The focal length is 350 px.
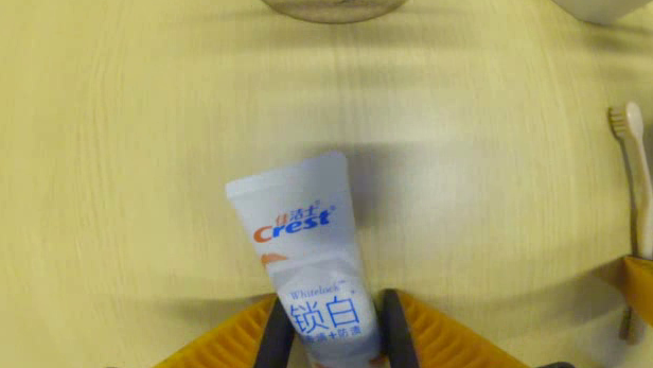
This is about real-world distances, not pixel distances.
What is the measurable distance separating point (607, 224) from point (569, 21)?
0.497 ft

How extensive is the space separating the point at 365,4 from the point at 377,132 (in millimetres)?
79

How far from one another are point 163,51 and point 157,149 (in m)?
0.059

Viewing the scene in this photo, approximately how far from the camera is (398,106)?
15.1 cm

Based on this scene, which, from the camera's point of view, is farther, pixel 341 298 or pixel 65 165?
pixel 65 165

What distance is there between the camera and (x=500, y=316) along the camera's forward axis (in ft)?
0.513

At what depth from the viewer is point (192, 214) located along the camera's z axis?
15.0 cm

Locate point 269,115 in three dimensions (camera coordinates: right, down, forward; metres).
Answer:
(-0.026, -0.035, 0.149)

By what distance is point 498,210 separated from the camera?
0.152 meters

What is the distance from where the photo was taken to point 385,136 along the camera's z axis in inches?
5.95

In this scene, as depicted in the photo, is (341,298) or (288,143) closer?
(341,298)

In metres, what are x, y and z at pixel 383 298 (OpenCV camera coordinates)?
(0.027, 0.064, 0.153)

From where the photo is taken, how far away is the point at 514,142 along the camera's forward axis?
5.96 inches

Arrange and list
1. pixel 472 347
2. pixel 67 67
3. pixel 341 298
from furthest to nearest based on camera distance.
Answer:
pixel 67 67 → pixel 341 298 → pixel 472 347

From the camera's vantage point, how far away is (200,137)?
14.9cm

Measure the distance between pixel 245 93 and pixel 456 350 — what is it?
15.2 centimetres

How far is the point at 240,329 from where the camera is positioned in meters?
0.120

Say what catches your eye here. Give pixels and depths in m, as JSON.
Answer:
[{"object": "toothpaste", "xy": [321, 277], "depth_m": 0.123}, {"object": "tabletop", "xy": [104, 139], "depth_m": 0.149}]
